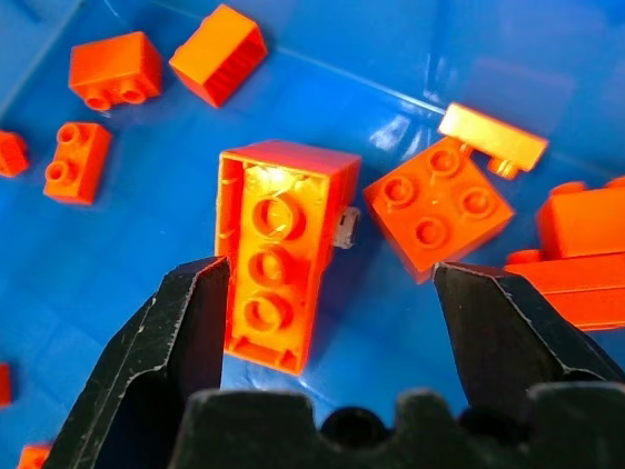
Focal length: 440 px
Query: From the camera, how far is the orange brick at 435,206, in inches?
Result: 5.1
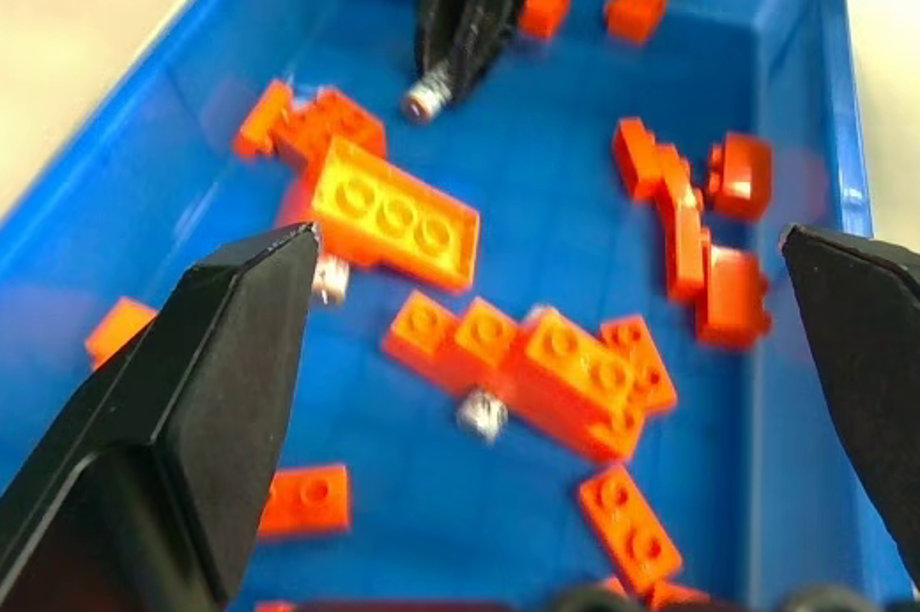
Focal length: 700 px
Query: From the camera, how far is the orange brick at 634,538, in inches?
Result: 7.2
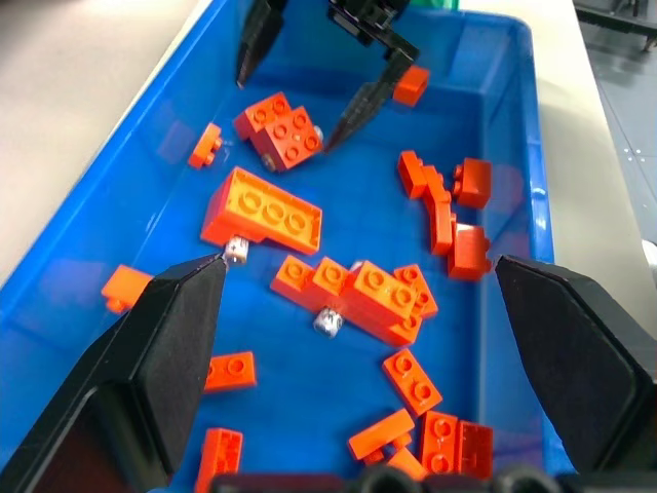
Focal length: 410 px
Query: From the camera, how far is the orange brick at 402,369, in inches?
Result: 7.8
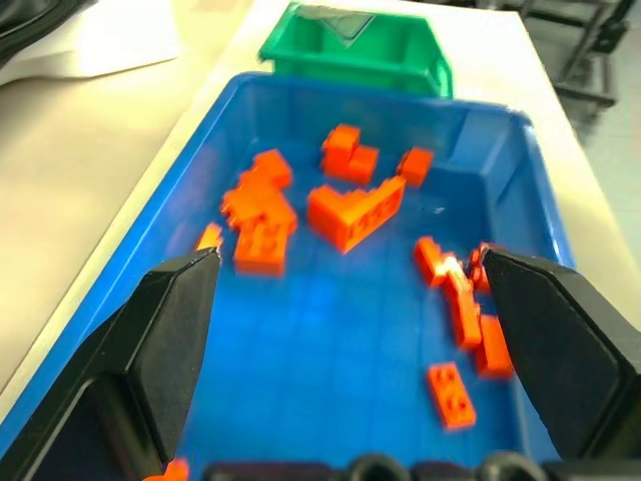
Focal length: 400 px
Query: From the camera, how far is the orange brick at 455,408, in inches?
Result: 7.7
